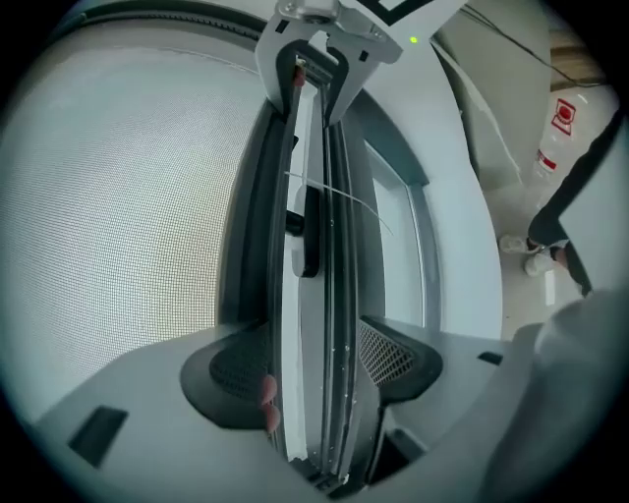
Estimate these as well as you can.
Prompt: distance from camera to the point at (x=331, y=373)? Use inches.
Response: That's 5.1 inches.

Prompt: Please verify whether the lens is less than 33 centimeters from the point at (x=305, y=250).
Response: Yes

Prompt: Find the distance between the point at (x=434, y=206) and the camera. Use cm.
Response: About 63.7 centimeters from the camera.

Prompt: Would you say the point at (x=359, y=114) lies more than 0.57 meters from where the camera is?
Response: No

